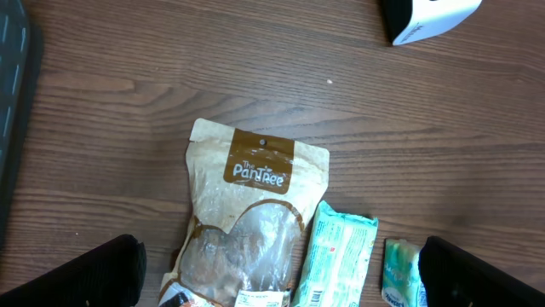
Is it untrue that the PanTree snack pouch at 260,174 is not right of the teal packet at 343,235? No.
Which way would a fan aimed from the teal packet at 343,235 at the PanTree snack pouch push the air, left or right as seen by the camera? Left.
